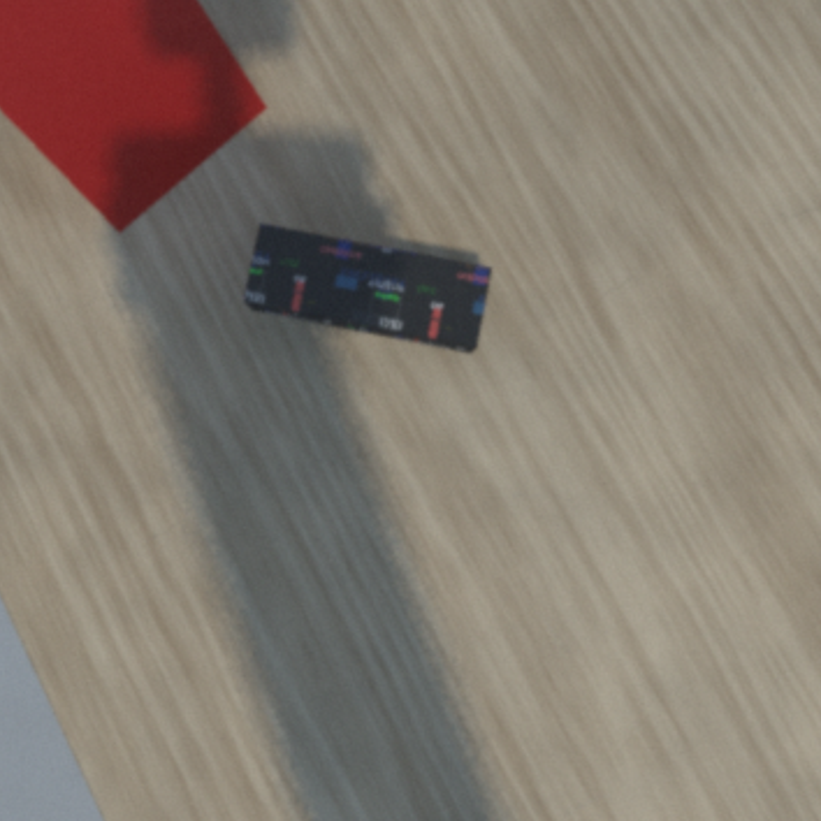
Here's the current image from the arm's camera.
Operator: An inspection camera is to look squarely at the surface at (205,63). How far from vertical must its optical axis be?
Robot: About 60 deg.
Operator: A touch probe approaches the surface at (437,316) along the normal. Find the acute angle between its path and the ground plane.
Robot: About 90 deg.
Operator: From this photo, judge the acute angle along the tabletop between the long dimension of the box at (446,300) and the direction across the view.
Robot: About 11 deg.
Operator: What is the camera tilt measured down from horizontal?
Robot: About 87 deg.
